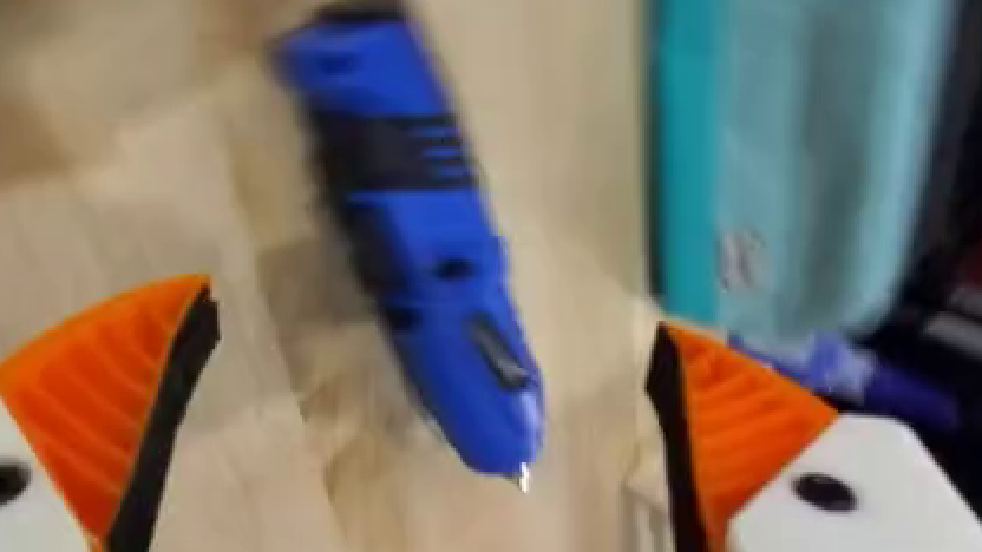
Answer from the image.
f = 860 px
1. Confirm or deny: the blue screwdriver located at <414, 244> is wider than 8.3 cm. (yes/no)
No
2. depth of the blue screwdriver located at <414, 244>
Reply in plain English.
Along the camera's viewing axis, the blue screwdriver located at <414, 244> is 27.4 cm out.
